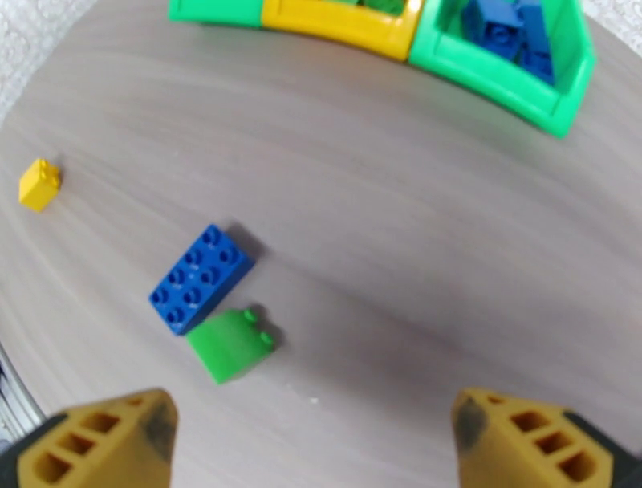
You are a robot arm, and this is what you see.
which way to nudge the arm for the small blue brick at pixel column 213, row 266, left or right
Left, judging by the image.
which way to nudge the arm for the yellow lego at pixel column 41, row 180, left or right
Left, judging by the image.
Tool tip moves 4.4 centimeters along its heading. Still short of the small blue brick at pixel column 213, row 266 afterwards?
yep
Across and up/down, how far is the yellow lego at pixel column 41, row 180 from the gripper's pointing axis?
Go 260 millimeters left and 39 millimeters up.
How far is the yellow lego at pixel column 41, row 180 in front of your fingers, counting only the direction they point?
Around 167 millimeters forward.
